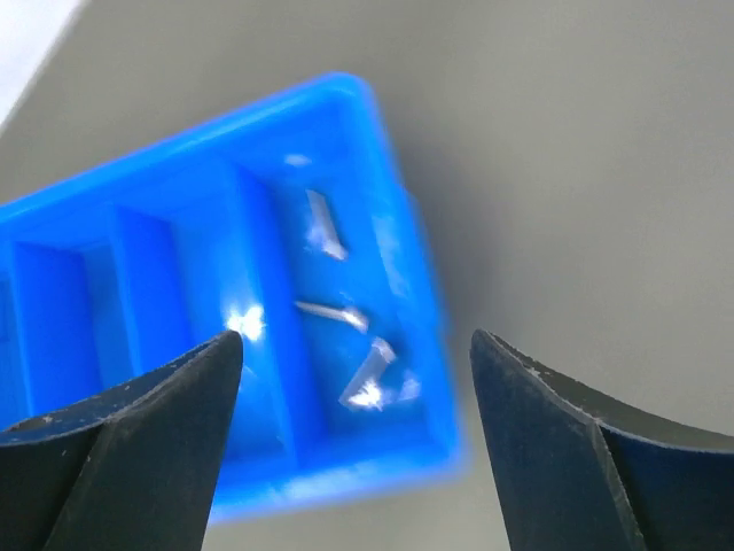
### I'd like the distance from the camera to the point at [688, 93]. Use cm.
Approx. 26.6cm

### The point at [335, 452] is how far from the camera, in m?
Approx. 0.245m

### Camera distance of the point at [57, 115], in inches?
Approx. 14.8in

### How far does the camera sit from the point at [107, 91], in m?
Approx. 0.367m

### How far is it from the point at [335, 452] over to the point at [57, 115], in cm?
Approx. 36.4cm

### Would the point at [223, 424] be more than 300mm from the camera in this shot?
No

